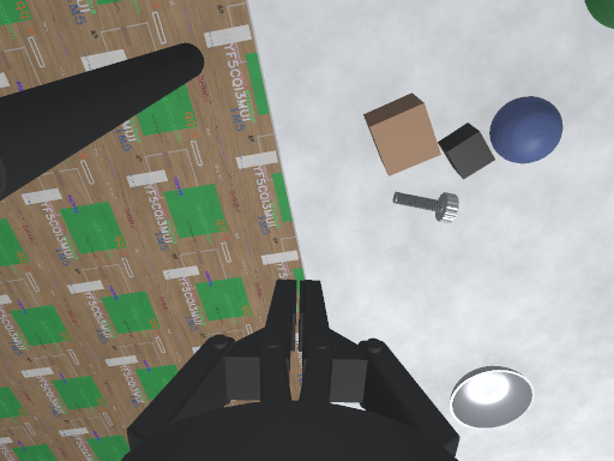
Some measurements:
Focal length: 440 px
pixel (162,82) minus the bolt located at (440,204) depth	43 centimeters
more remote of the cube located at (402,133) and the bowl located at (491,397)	the bowl
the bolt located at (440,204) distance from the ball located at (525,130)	10 centimeters
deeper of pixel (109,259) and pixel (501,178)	pixel (109,259)
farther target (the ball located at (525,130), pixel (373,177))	pixel (373,177)
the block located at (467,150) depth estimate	39 centimeters
